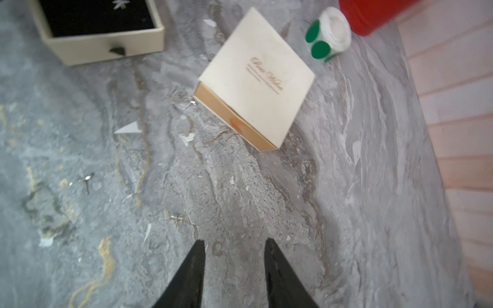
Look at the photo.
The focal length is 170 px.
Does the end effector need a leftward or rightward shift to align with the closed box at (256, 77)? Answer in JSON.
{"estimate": "right"}
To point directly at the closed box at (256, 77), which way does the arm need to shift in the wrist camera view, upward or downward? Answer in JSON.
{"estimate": "up"}
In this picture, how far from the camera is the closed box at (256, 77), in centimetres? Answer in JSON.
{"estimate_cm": 16.3}
